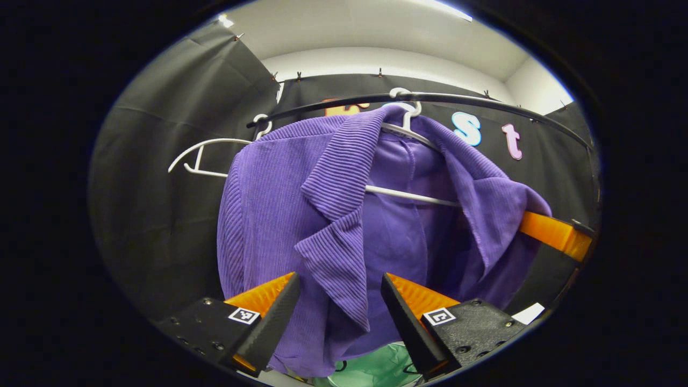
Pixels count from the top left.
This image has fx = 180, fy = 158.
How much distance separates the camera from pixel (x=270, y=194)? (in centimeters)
14.8 cm.
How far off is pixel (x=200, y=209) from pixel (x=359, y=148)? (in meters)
0.589 m.
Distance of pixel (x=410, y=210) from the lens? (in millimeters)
213 mm.
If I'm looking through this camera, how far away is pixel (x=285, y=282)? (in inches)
4.7 in.
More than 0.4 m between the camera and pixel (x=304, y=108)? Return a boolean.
False
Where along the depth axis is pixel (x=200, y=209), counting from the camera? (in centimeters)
43.7 cm.
